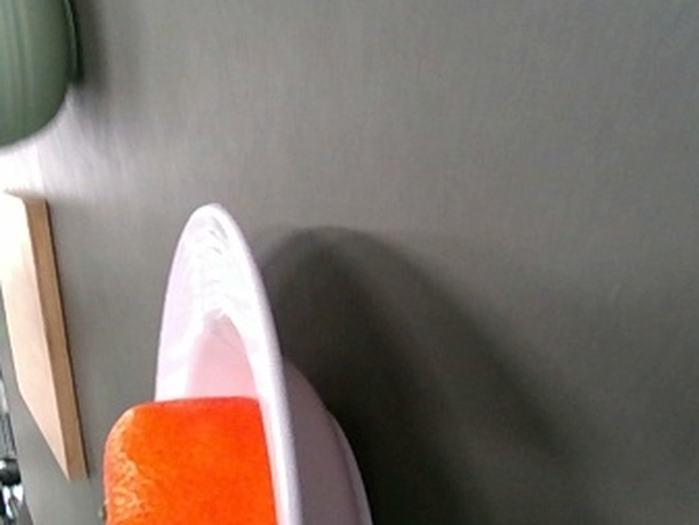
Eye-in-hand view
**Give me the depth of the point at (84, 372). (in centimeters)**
57.8 centimeters

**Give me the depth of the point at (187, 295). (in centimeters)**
24.8 centimeters

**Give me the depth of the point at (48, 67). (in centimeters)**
42.5 centimeters

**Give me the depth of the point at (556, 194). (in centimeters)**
14.8 centimeters

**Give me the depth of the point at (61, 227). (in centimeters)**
57.3 centimeters

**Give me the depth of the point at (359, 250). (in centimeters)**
21.1 centimeters

